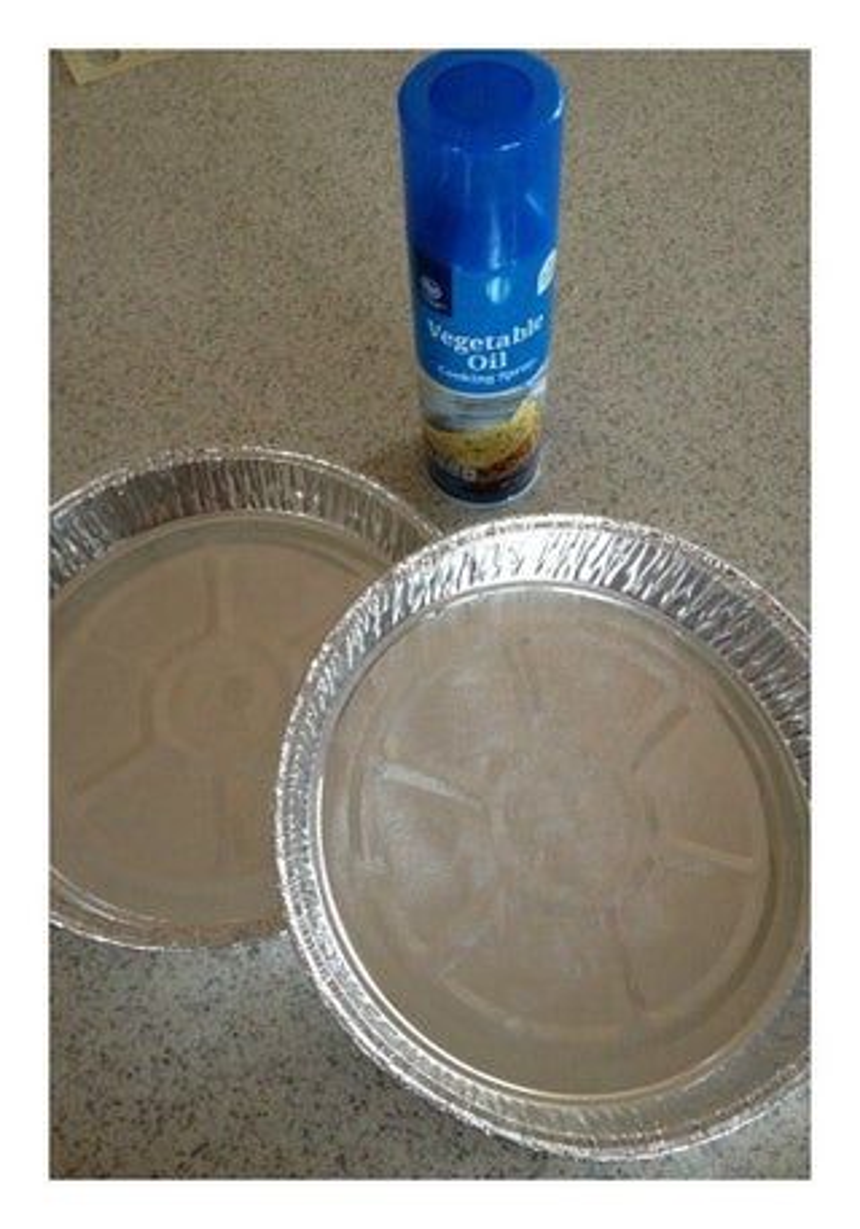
- spatial distance the aluminum pie pan at column 348, row 835 to the can label at column 482, row 372: 0.18 m.
- estimated 3D distance, the aerosol spray can at column 485, row 262 to the blue plastic cap at column 482, row 154: 0.04 m.
- camera depth of the blue plastic cap at column 482, row 154: 0.58 m.
- measured depth of the point at column 541, row 560: 0.70 m.
- the aerosol spray can at column 485, row 262 vs the point at column 778, row 493 farther: The point at column 778, row 493.
- closer one (the point at column 143, row 302, the aluminum pie pan at column 348, row 835): The aluminum pie pan at column 348, row 835.
- depth of the can label at column 482, row 372: 0.66 m.
